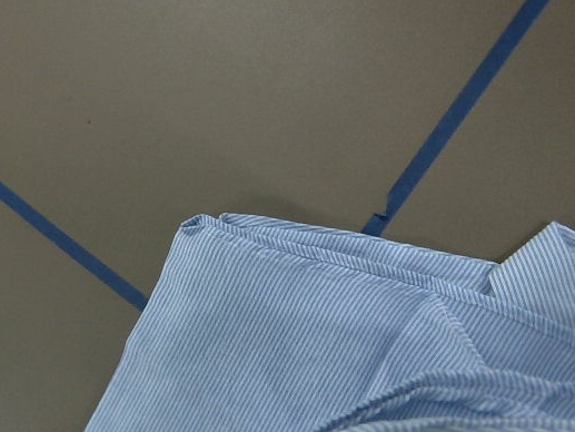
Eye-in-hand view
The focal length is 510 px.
the camera and the surface at <199, 116> more than 100 mm apart?
Yes.
The surface at <124, 174> and the surface at <532, 258>: which of them is farther from the lens?
The surface at <124, 174>.
Figure out whether the surface at <323, 321> or the surface at <36, 118> is nearer the camera.
The surface at <323, 321>.
Range to the surface at <124, 258>?
321 mm.
Give the depth of the surface at <264, 221> relative to the camera.
300 mm.
